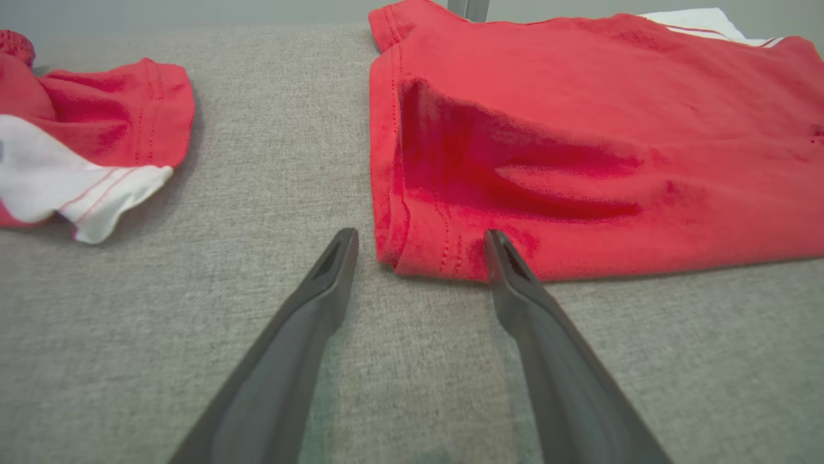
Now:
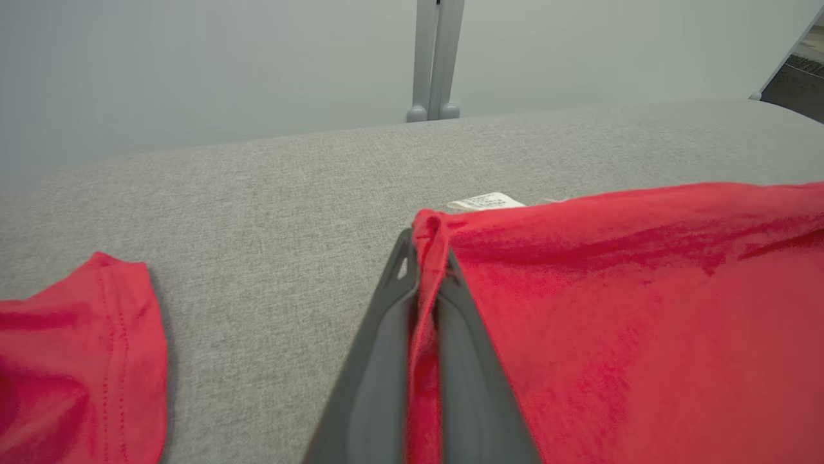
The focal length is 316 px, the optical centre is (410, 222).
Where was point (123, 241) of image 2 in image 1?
[166, 64]
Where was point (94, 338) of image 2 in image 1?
[137, 95]
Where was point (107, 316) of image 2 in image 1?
[148, 83]
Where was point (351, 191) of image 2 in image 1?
[369, 46]
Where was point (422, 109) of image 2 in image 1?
hidden
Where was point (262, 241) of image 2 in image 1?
[284, 68]
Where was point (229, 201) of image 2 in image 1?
[259, 46]
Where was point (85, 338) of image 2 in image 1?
[130, 94]
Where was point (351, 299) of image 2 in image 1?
[357, 104]
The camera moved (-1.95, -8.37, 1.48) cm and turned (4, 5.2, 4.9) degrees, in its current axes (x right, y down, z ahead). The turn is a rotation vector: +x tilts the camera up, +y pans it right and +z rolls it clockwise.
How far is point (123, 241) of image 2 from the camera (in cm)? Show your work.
Same point in image 1: (166, 64)
Lens distortion: too large to triangulate
Depth: about 17.1 cm
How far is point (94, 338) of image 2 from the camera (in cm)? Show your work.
Same point in image 1: (137, 95)
Lens distortion: too large to triangulate
Depth: about 11.8 cm
